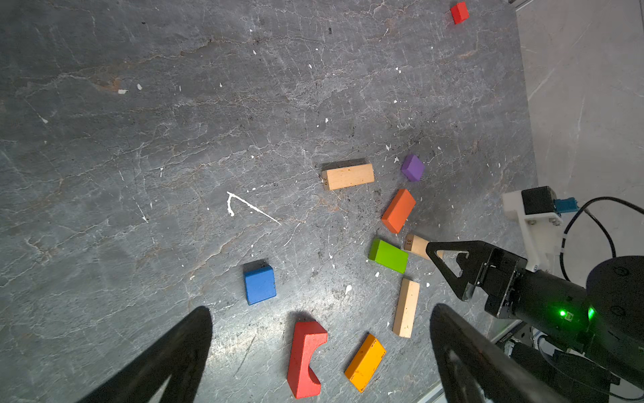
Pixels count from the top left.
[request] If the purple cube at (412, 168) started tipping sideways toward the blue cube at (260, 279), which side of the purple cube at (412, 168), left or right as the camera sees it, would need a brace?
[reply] left
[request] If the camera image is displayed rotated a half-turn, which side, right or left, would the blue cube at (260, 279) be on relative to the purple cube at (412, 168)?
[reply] right
